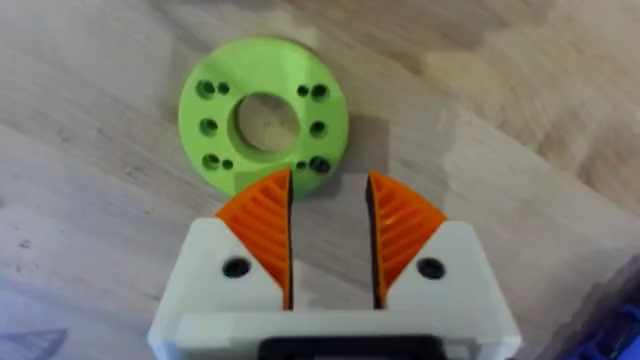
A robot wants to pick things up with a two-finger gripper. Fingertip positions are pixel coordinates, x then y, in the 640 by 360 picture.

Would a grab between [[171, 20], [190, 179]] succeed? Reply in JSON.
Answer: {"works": false, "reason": "slips"}

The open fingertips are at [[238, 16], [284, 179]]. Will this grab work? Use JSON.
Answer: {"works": true}

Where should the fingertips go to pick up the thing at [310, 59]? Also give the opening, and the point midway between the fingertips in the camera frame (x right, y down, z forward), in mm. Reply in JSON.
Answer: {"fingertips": [[172, 69], [266, 112]], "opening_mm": 52, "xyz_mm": [-55, -44, 193]}

